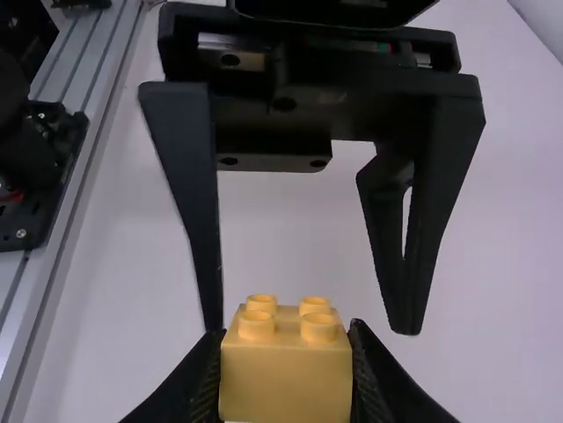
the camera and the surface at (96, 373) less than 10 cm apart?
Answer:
No.
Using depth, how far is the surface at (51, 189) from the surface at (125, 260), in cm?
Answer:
11.7 cm
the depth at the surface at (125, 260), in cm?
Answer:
Roughly 37.8 cm.
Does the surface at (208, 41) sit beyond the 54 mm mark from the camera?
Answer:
Yes.
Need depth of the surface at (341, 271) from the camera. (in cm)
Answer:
35.0 cm from the camera.
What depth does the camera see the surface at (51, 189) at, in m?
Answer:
I'd estimate 0.383 m.
